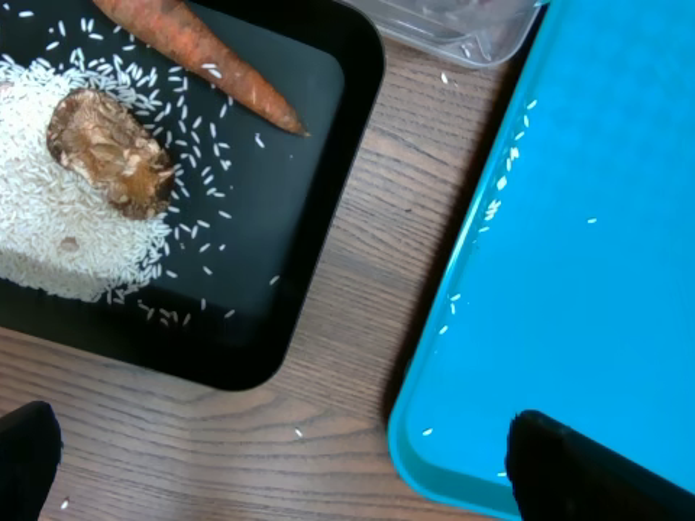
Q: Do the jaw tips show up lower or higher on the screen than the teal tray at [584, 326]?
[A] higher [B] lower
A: [B] lower
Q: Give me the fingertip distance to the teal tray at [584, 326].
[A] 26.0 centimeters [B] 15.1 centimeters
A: [A] 26.0 centimeters
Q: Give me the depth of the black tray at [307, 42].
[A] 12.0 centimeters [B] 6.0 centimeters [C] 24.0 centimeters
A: [C] 24.0 centimeters
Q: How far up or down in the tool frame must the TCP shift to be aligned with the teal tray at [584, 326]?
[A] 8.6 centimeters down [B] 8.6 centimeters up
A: [A] 8.6 centimeters down
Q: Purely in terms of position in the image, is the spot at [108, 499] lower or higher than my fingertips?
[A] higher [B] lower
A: [B] lower
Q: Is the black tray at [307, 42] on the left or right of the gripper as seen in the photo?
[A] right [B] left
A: [A] right
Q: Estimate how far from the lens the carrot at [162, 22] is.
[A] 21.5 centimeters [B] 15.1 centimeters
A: [A] 21.5 centimeters
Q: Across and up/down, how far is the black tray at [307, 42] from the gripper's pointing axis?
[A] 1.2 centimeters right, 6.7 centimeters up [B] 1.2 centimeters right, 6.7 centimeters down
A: [A] 1.2 centimeters right, 6.7 centimeters up
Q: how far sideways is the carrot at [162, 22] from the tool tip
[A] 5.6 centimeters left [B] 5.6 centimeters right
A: [A] 5.6 centimeters left
